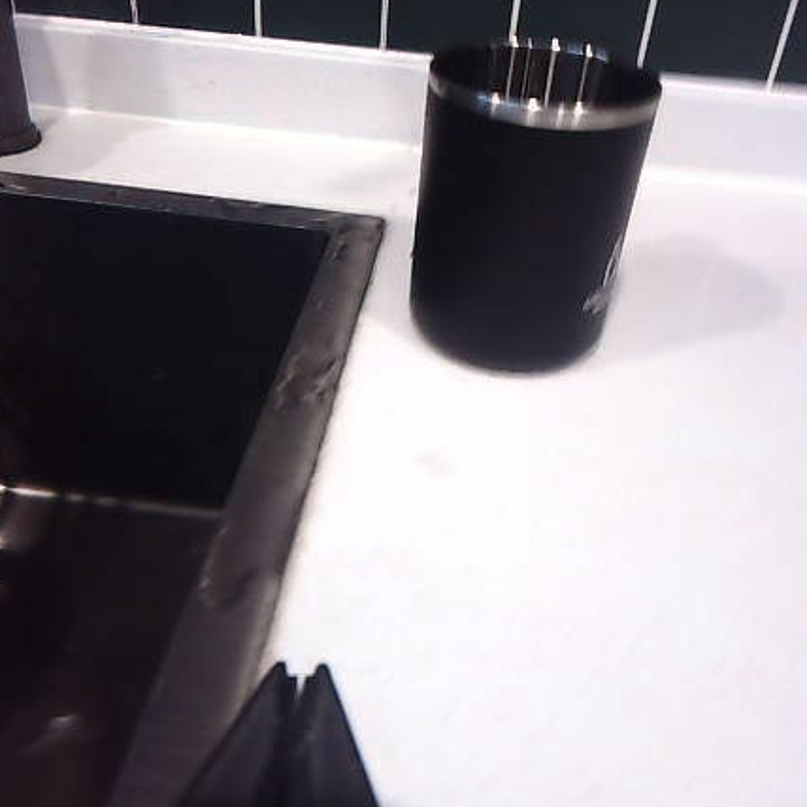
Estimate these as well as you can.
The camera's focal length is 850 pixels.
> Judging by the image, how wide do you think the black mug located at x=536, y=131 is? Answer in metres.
0.078 m
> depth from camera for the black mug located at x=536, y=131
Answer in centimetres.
28.4 cm
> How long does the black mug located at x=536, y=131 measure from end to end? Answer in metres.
0.130 m
